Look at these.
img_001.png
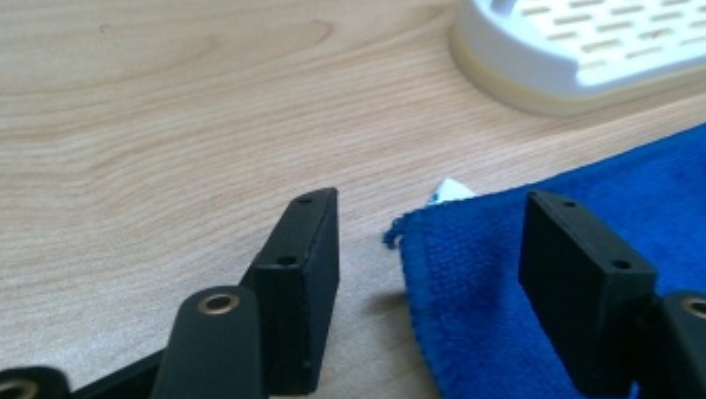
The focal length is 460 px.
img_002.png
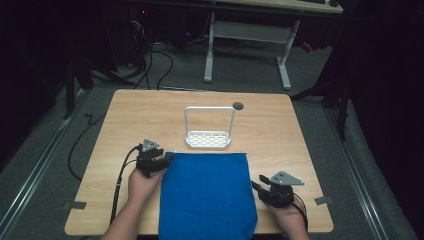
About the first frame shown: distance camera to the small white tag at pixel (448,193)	0.136m
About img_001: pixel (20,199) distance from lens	0.123m
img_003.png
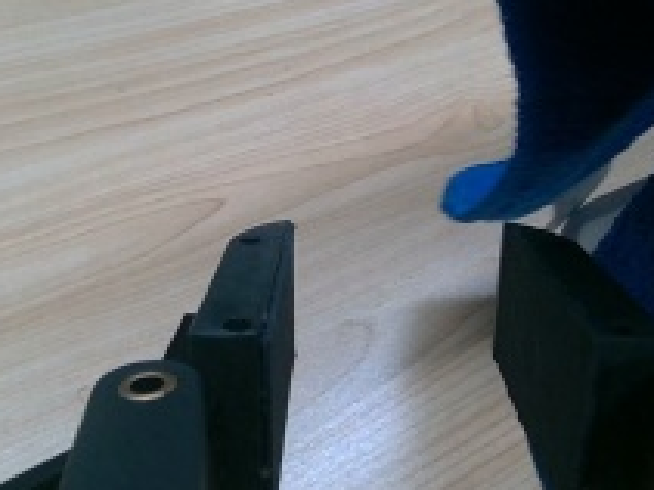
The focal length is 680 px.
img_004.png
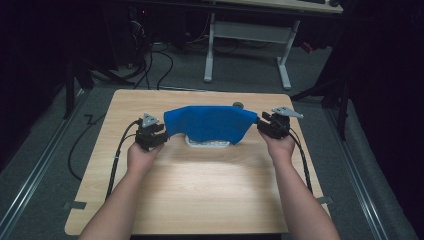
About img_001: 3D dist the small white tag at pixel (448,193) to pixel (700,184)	0.090m
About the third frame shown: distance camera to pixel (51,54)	0.265m
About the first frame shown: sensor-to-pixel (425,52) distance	0.176m
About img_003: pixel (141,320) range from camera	0.187m
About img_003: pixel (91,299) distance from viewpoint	0.191m
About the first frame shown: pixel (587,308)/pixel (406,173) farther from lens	pixel (406,173)
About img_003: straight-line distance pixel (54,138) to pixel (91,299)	0.073m
